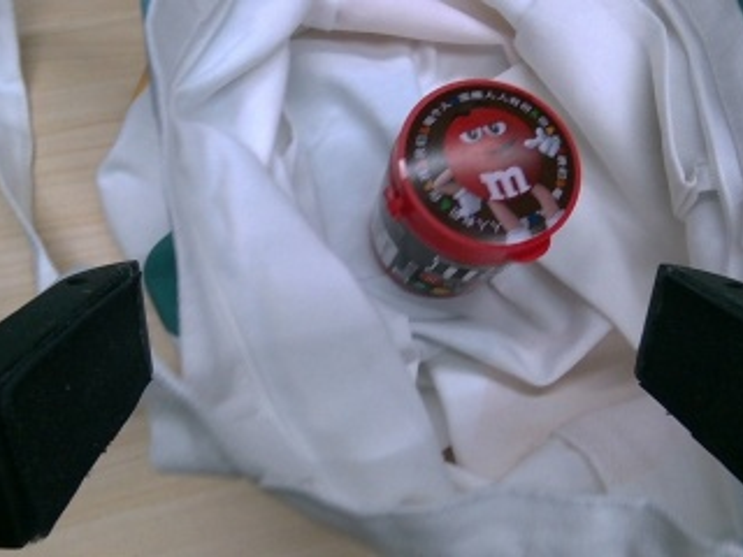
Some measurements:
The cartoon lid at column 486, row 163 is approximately 62 mm in width.
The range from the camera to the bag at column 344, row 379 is 165 mm.
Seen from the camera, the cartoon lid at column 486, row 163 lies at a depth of 169 mm.
